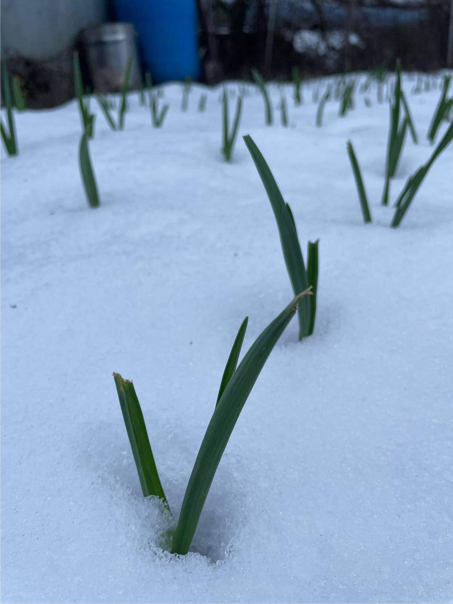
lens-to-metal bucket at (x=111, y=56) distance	333.9 cm
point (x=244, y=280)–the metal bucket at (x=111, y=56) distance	279.1 cm
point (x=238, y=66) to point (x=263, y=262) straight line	404.0 cm
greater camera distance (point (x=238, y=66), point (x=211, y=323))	point (x=238, y=66)
